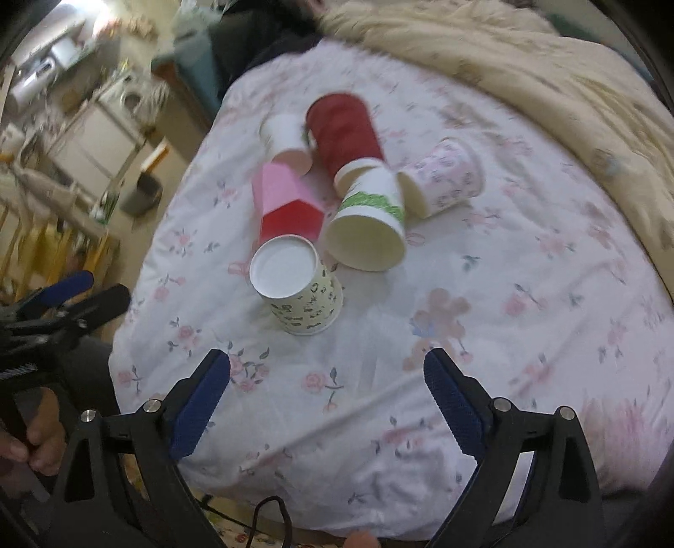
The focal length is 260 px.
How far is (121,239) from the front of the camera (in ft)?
4.086

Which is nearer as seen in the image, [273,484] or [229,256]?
[273,484]

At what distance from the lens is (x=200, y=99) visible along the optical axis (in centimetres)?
43.2

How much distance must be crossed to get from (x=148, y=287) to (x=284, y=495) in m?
0.283

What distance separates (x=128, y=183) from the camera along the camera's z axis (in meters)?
1.597

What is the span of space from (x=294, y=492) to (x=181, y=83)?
70.2cm

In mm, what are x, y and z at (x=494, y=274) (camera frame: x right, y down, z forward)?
(158, -6, 209)

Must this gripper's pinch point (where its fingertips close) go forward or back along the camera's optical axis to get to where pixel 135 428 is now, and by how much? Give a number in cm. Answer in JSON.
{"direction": "back", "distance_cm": 7.5}

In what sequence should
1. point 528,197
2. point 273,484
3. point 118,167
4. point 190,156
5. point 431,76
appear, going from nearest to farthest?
point 273,484
point 528,197
point 431,76
point 190,156
point 118,167

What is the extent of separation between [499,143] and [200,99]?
1.959 ft

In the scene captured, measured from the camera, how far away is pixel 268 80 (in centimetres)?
46.9

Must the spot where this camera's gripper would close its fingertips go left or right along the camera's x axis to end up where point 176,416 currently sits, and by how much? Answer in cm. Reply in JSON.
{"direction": "left", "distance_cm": 5.0}

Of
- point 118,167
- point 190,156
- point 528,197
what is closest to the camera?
point 528,197

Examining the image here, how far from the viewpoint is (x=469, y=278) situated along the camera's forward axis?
21.4 cm

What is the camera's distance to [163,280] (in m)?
0.278

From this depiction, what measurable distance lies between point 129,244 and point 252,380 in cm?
149.3

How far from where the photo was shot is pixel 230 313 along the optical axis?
254mm

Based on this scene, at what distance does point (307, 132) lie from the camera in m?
0.296

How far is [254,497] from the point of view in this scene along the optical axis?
16.9 centimetres

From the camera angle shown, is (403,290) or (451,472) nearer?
(451,472)

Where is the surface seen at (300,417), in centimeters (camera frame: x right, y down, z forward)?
(-2.2, 11.3, 19.3)

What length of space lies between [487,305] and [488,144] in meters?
0.235

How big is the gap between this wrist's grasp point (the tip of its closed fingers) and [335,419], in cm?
9.0

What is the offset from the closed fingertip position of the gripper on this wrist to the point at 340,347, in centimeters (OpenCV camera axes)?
(1.0, 2.1, 9.1)

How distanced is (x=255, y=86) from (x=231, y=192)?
35.4 cm

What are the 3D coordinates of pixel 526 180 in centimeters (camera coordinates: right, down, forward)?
(24.6, -12.3, 23.2)

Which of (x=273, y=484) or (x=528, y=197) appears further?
(x=528, y=197)
